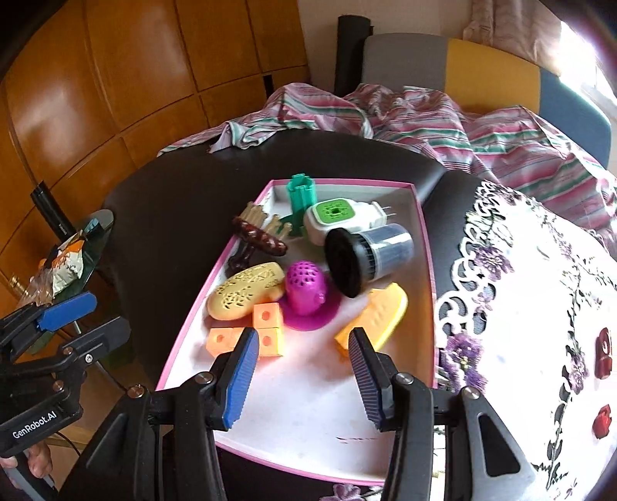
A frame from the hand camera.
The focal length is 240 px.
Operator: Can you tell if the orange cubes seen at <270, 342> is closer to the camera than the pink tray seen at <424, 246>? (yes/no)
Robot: Yes.
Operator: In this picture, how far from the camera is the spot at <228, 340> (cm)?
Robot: 17.0
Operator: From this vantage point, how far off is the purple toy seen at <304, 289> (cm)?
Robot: 17.5
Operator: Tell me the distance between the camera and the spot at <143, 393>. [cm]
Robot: 6.1
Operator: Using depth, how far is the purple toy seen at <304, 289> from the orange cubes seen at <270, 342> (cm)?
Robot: 4.7
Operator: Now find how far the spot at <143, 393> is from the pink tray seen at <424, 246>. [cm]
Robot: 22.2
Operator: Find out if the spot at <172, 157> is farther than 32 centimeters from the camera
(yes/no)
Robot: Yes.
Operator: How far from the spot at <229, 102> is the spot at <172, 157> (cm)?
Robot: 51.0
